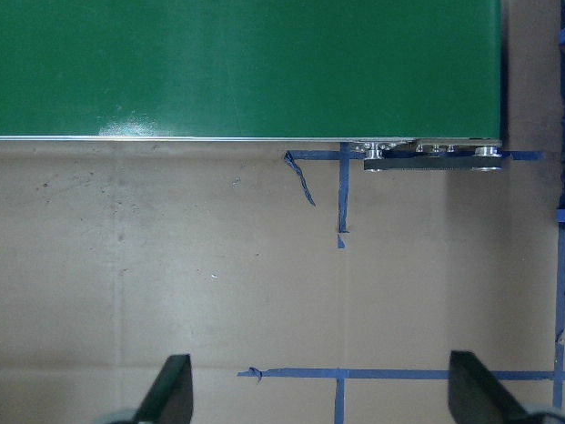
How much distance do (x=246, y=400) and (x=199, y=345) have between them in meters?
0.080

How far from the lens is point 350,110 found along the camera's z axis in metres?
0.389

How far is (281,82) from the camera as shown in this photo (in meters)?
0.391

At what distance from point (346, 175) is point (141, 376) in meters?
0.319

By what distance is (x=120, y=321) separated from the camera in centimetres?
47.3

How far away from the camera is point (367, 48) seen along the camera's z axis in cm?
38.9

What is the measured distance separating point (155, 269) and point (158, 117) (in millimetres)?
171

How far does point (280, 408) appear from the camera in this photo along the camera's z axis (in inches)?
18.52

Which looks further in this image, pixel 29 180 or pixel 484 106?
pixel 29 180

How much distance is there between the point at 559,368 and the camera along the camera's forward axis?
0.460 metres

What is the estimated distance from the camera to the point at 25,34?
39.7 centimetres

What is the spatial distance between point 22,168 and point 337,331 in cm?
39.3

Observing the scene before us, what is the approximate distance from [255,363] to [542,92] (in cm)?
43.1

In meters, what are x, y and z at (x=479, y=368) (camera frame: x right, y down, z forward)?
(0.060, 0.048, 0.129)

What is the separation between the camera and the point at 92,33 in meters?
0.396

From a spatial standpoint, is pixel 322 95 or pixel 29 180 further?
pixel 29 180

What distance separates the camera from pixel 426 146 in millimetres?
394

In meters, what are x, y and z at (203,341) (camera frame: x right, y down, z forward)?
(-0.088, 0.144, 0.471)

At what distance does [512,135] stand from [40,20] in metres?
0.490

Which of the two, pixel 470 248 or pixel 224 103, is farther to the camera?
pixel 470 248

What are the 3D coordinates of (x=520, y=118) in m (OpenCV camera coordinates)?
(0.258, -0.101, 0.454)
